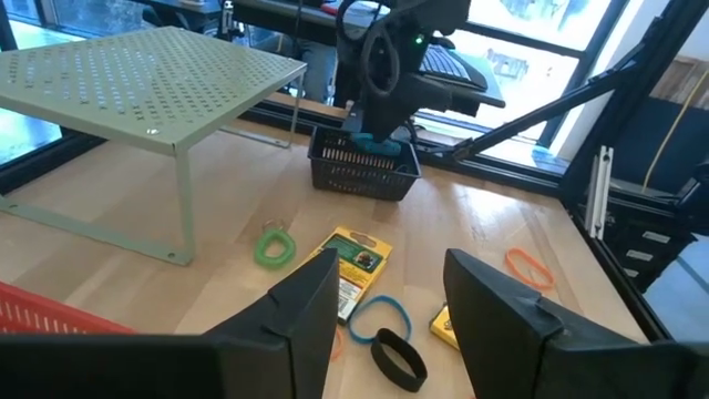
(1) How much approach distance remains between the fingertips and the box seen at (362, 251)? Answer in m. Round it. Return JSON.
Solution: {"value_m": 0.26}
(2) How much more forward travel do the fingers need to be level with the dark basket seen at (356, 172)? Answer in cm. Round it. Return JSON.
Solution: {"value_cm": 37}
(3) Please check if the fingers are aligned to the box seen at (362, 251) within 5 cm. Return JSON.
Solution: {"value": false}
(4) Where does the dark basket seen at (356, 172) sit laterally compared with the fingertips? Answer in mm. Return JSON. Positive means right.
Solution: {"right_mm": -14}
